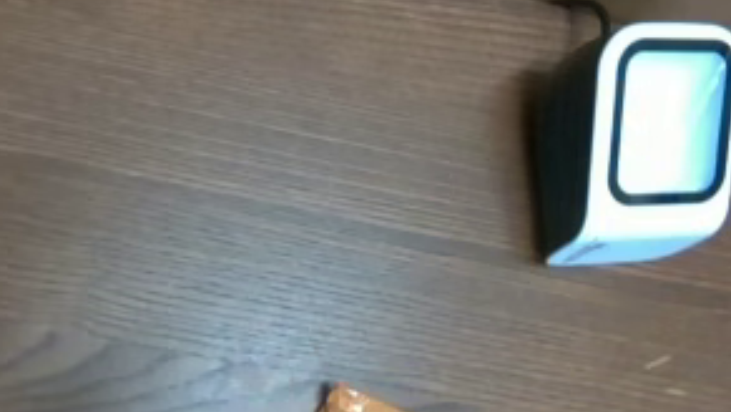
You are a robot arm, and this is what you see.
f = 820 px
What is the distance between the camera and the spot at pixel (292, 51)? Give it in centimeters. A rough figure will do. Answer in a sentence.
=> The camera is separated from the spot at pixel (292, 51) by 48 cm.
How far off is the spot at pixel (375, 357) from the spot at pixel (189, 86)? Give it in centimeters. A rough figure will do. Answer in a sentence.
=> The estimated distance from the spot at pixel (375, 357) to the spot at pixel (189, 86) is 18 cm.
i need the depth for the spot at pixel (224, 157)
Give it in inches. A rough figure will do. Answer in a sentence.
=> The range from the camera to the spot at pixel (224, 157) is 18 in.
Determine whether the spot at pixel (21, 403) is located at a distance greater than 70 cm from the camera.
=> No.
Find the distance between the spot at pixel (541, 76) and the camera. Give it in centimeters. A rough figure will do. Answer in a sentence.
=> The spot at pixel (541, 76) is at a depth of 54 cm.
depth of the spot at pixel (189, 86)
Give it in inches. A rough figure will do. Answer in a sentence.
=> The camera is separated from the spot at pixel (189, 86) by 18 in.
